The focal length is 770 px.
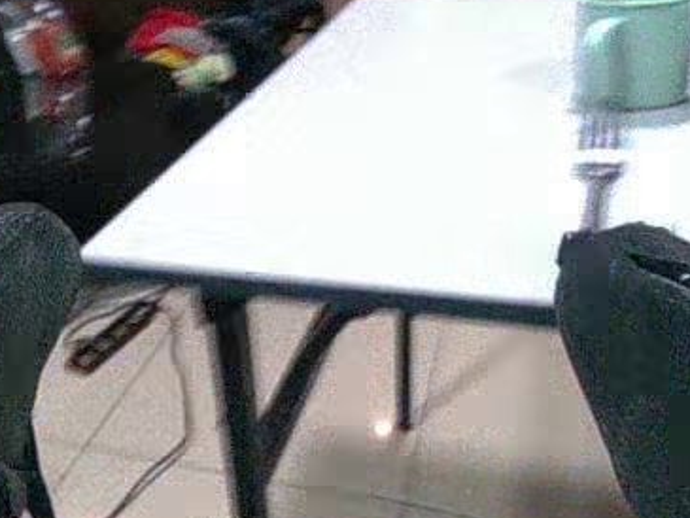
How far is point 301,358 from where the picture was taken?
28.96 inches

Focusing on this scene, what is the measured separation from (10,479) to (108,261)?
39.3 cm

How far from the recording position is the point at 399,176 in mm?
511

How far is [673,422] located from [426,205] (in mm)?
396

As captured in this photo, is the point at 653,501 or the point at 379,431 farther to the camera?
the point at 379,431

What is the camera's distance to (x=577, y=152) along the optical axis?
516mm

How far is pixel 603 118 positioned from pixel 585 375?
1.633ft

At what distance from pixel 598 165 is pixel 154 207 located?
0.28 m

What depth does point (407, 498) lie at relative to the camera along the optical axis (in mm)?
1072

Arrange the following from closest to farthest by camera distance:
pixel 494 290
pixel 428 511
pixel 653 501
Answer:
1. pixel 653 501
2. pixel 494 290
3. pixel 428 511

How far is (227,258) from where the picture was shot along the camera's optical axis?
0.44 m

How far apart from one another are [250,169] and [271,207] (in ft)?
0.21

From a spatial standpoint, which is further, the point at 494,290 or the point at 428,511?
the point at 428,511

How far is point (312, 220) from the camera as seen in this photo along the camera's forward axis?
18.53 inches

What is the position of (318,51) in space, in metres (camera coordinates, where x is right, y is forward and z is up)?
(-0.028, 0.784, 0.214)

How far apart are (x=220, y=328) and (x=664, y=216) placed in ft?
0.98

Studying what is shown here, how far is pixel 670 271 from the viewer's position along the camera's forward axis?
0.278 ft

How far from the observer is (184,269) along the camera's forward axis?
436mm

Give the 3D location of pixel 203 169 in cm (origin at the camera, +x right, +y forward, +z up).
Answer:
(-10.4, 55.1, 6.5)

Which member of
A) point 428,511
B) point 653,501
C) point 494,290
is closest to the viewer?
point 653,501

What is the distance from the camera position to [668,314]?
0.265ft

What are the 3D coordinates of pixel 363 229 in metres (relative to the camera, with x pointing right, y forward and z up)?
(0.010, 0.455, 0.017)
